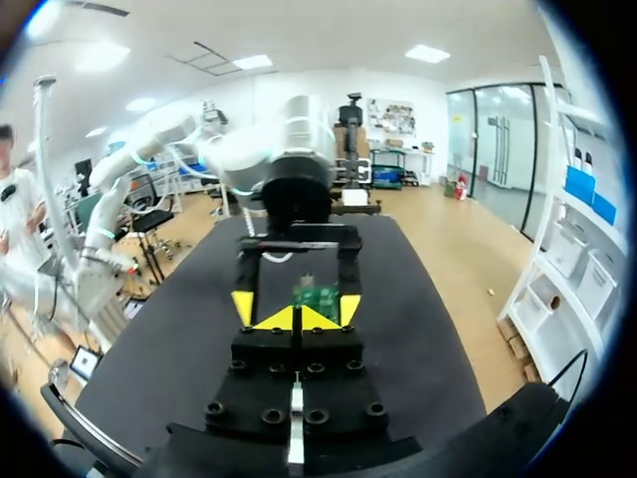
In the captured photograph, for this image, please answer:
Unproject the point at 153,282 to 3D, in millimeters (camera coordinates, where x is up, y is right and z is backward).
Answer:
(-470, -1428, -1562)

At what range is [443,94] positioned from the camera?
9.922ft

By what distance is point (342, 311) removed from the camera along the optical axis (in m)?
0.184

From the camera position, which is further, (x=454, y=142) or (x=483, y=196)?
(x=454, y=142)

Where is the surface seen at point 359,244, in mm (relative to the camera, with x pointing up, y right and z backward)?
(-13, 57, -215)

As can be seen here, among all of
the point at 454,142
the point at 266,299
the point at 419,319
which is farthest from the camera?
the point at 454,142

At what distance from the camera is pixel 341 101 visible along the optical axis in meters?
3.338

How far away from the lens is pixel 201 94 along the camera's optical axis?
3304mm

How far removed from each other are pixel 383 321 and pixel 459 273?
1625mm

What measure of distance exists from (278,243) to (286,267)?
0.302m

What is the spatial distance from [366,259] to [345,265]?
33.8 cm

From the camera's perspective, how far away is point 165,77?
8.162 ft

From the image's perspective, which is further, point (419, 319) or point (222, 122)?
point (222, 122)

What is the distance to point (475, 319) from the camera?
991mm

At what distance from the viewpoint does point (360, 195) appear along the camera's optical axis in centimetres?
212.5

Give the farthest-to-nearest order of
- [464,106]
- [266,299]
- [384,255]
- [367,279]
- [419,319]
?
[464,106], [384,255], [367,279], [266,299], [419,319]

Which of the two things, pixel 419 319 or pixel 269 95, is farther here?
pixel 269 95

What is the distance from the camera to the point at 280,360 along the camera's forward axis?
0.070 metres

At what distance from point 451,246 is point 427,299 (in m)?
1.908

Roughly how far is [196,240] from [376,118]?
145.80 inches

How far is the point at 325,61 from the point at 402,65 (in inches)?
58.08

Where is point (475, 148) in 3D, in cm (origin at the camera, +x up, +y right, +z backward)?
(159.8, 324.0, -280.0)

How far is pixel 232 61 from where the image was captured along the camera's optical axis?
259.0cm
